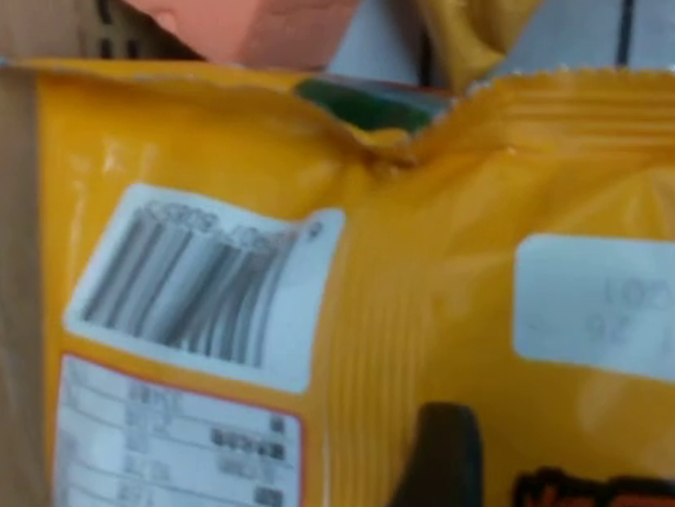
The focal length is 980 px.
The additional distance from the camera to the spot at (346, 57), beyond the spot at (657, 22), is 4.2 centimeters.
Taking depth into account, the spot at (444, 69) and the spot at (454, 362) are 10.7 centimeters apart.
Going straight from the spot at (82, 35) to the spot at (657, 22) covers 11.3 centimeters.
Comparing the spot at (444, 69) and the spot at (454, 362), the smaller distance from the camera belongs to the spot at (454, 362).
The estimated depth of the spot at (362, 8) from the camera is 22.5 centimeters.
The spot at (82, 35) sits 19.8 centimeters from the camera.
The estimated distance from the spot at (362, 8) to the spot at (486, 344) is 13.4 centimeters.
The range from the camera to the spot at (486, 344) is 10.9 centimeters.
